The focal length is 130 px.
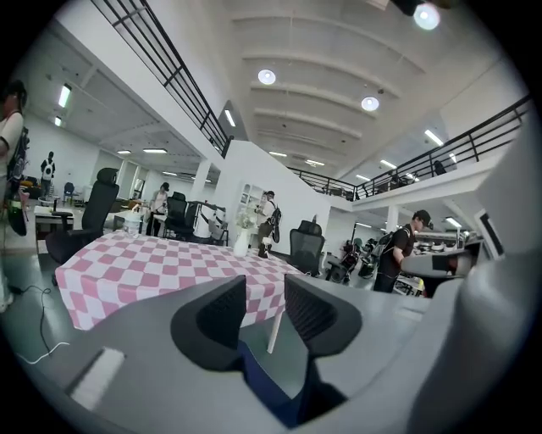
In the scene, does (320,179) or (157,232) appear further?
(320,179)

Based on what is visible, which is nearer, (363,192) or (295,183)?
(295,183)

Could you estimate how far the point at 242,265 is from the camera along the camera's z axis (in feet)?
2.364

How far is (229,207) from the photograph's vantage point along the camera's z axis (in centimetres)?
364.7

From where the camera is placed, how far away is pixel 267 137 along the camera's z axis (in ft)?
20.261

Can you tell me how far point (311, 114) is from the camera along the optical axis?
435.4 cm

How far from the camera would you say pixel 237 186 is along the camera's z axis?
3.513 meters

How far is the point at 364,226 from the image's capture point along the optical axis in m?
5.427

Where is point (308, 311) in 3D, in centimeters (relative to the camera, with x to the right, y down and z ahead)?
(3.0, 6.9, 7.6)

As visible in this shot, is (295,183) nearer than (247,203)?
No

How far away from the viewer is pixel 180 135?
7.099ft

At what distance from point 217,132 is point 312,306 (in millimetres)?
4749

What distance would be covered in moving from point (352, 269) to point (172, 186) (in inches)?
297.06

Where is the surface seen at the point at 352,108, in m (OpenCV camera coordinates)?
(3.217, -4.001, 3.393)

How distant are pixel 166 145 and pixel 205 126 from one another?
4.862ft

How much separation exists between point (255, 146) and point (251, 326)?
4412mm

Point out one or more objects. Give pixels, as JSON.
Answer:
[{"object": "blue seat", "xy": [264, 382]}, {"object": "table", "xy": [143, 263]}]

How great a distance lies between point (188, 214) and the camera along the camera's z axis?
2764 millimetres
